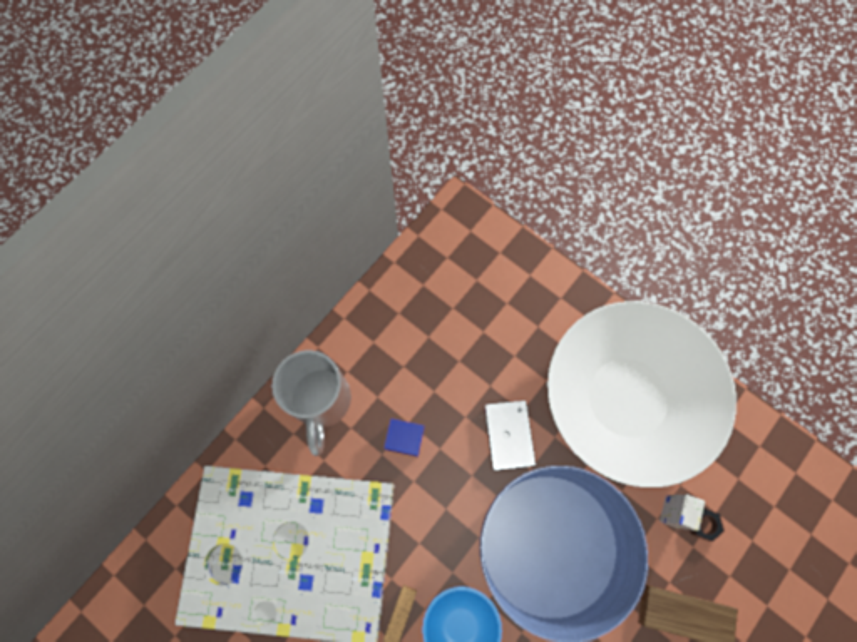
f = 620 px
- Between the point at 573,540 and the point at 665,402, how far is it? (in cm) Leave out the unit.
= 19.9
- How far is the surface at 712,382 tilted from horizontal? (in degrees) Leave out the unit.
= 42
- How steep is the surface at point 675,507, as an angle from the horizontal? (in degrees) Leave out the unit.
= 89
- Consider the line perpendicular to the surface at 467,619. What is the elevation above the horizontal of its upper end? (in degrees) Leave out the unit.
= 89
